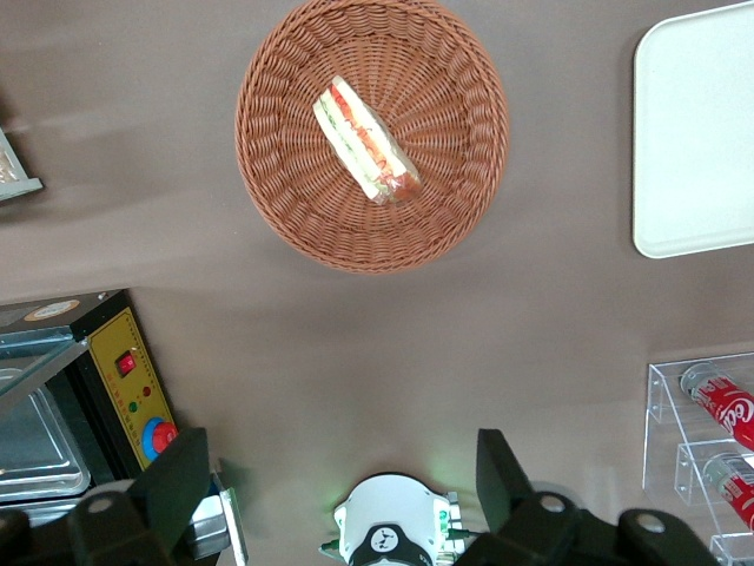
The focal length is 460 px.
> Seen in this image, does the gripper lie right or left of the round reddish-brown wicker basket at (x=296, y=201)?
Right.
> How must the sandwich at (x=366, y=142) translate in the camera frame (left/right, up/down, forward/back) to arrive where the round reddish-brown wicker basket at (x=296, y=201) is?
Left by 3.5 in, down by 1.5 in, forward by 4.2 in.
